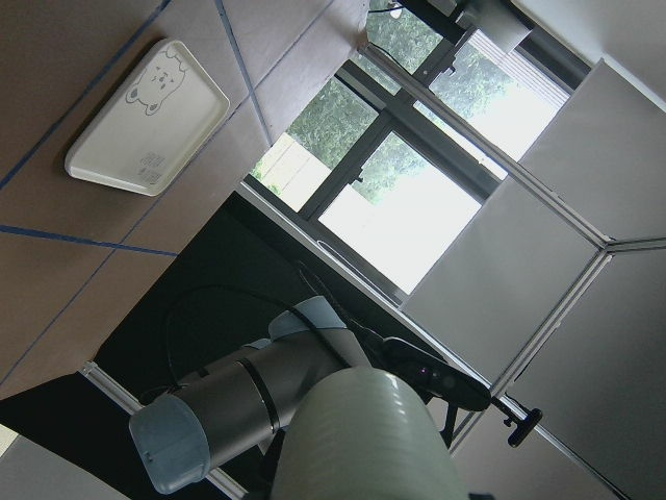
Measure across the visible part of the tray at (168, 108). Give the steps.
Actual size ≈ 22.3 cm
Edges: (105, 184), (201, 66)
Apparent size = √((201 - 105)² + (184 - 66)²) = 152 px
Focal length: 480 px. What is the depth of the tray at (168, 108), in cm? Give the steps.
Depth = focal length · actual size / apparent size = 480 · 22.3 / 152 = 70.4 cm
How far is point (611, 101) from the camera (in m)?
2.52
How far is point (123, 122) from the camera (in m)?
0.65
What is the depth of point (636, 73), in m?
2.51
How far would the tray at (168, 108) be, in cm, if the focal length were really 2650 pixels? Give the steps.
Depth = focal length · actual size / apparent size = 2650 · 22.3 / 152 = 388.8 cm
